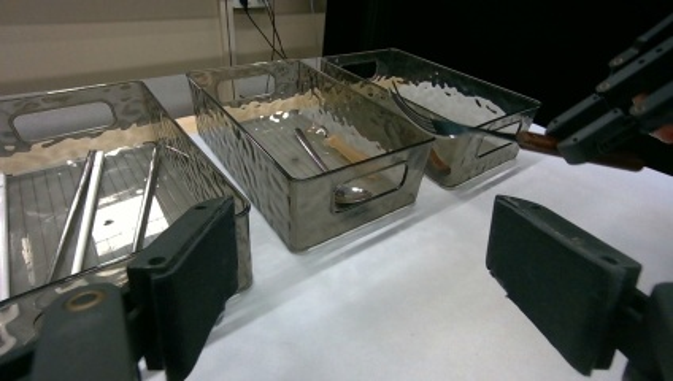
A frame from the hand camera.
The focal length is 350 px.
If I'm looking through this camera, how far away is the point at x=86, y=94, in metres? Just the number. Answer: 0.347
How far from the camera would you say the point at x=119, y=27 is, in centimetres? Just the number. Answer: 103.9
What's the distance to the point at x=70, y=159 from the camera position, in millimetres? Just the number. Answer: 366
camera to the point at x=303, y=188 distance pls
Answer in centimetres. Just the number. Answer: 25.1
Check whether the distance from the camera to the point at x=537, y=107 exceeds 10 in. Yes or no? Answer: yes
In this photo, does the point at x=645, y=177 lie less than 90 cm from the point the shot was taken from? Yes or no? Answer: yes
